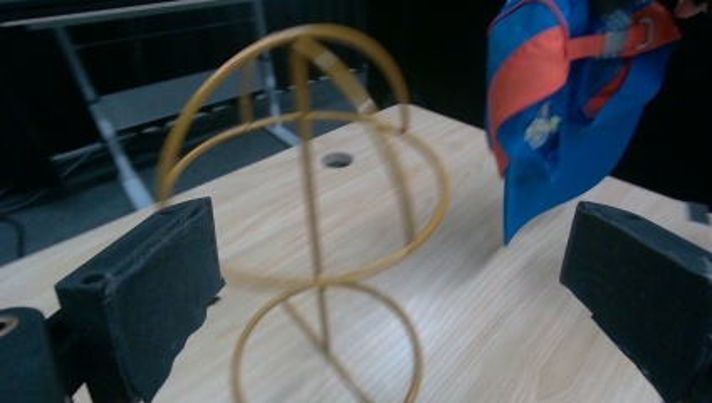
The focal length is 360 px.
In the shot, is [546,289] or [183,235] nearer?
[183,235]

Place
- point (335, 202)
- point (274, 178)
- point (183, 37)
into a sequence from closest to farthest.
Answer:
point (335, 202) → point (274, 178) → point (183, 37)

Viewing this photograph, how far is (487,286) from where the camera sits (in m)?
0.366

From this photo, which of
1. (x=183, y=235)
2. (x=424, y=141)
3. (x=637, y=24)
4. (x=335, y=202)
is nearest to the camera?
(x=183, y=235)

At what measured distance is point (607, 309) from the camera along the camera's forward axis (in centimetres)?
8.1

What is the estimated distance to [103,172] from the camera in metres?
1.732

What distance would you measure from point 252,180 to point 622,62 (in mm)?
445

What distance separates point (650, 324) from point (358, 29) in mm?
2565

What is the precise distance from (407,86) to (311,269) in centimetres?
139.3

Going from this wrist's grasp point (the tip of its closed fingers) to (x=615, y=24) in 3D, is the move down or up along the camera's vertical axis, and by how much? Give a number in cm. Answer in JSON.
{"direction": "up", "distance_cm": 14.0}

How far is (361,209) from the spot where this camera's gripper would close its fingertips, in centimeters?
35.9

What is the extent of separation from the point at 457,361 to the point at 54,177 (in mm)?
1659

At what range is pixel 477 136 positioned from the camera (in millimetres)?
622

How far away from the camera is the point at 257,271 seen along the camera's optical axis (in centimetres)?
39.2

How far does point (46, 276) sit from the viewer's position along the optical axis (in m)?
0.394

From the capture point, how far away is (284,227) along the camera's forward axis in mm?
448

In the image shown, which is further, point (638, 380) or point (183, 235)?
point (638, 380)

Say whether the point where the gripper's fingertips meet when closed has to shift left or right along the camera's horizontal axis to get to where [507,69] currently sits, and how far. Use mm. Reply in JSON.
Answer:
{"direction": "right", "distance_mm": 107}

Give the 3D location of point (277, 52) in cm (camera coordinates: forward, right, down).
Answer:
(213.6, -45.0, -87.3)

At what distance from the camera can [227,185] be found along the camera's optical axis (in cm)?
52.6

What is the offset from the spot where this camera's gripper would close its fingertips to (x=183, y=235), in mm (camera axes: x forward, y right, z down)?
(-36, -46, 1)

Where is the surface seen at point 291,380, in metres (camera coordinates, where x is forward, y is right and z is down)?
(0.294, -0.051, 0.146)

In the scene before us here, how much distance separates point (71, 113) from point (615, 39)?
6.270 ft

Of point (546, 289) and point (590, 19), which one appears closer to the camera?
point (590, 19)

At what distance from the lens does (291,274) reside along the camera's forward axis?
0.386 m

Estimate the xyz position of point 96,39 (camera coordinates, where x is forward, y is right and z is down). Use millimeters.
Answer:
(1422, -1017, -638)

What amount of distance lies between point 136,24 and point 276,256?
61.85 inches
